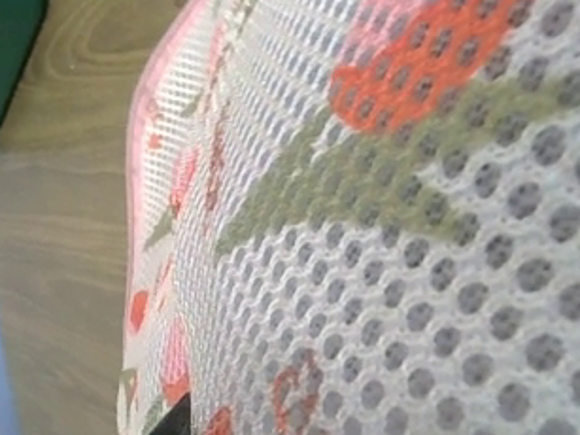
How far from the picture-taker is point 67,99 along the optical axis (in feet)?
1.387

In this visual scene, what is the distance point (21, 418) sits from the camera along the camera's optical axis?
25.62 inches

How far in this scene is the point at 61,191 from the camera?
46.0 cm

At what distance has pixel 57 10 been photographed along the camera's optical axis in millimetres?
411

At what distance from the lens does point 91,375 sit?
0.480m

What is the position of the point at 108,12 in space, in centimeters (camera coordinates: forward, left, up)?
(36.3, 8.6, 9.6)

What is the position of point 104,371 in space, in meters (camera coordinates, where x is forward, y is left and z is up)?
(0.458, 0.117, -0.097)

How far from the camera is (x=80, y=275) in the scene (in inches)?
18.12

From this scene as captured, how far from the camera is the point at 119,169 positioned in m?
0.384

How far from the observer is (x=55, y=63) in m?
0.428

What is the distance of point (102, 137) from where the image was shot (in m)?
0.394

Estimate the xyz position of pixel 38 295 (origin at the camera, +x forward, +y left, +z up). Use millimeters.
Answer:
(538, 185, -58)
